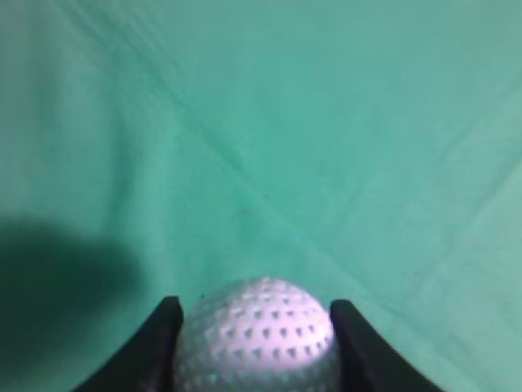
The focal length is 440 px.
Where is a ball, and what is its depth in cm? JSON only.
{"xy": [256, 368], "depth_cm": 9.0}
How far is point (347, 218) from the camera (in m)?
0.219
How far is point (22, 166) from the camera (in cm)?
21.6
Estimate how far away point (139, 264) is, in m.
0.214
